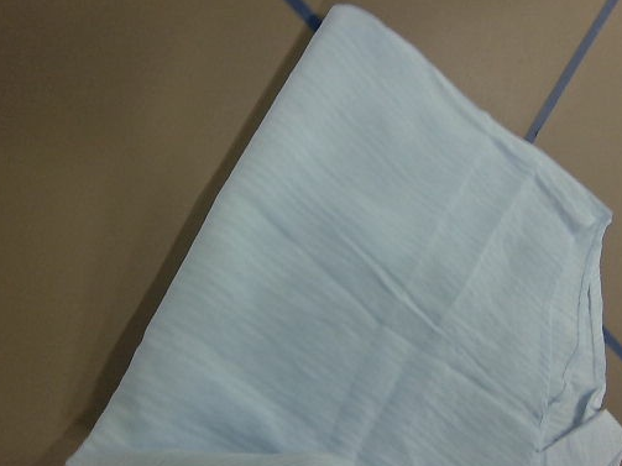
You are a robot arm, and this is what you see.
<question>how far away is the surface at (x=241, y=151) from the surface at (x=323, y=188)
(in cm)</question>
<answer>Roughly 6.0 cm in a straight line.</answer>
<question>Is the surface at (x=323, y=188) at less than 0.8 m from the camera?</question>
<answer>yes</answer>
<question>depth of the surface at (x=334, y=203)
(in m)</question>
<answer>About 0.384 m from the camera.</answer>
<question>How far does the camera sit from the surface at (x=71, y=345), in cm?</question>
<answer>31.3 cm, roughly.</answer>
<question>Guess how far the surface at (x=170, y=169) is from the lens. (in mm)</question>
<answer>The depth is 339 mm.</answer>
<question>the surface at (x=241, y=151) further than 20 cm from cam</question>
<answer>yes</answer>
